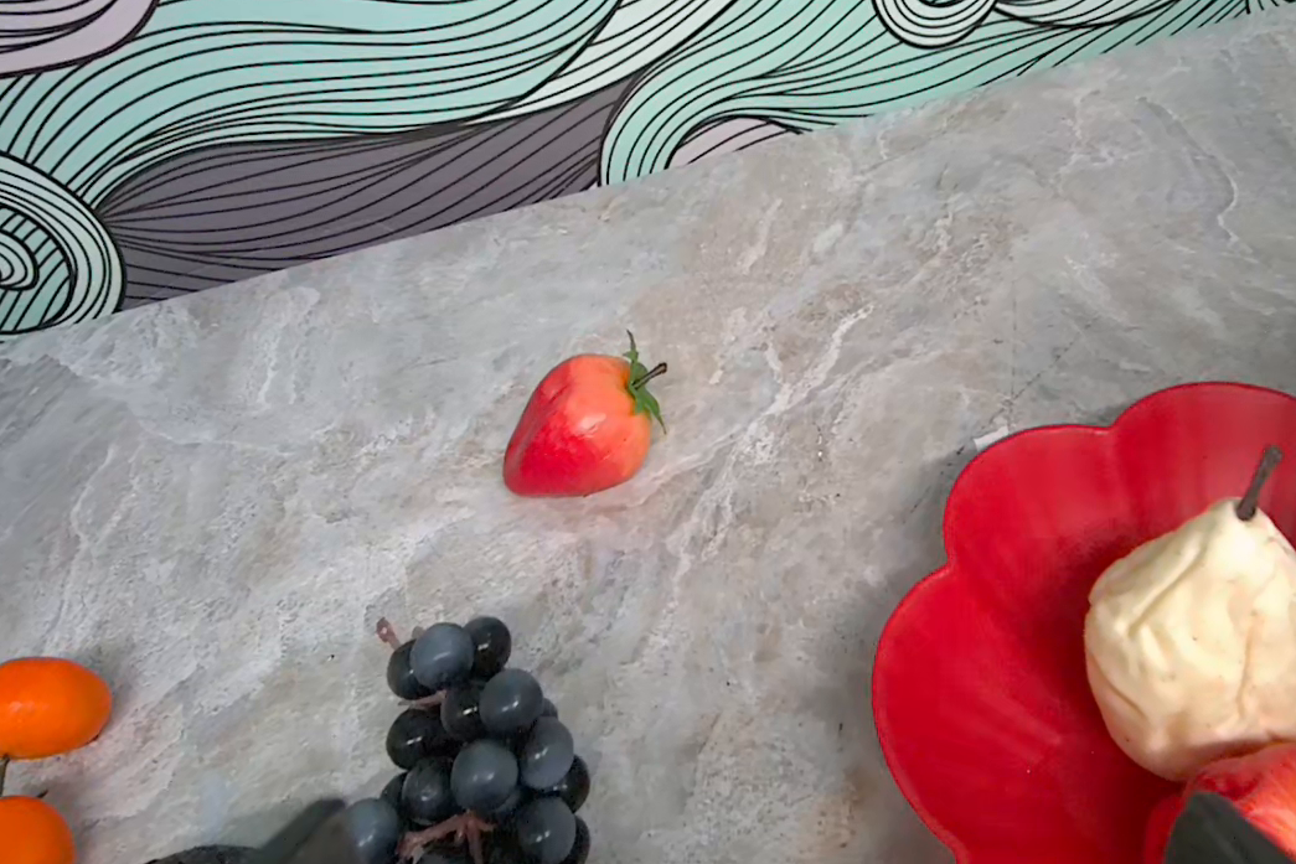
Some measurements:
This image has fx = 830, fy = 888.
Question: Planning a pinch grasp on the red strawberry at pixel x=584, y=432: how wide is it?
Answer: 5.7 cm

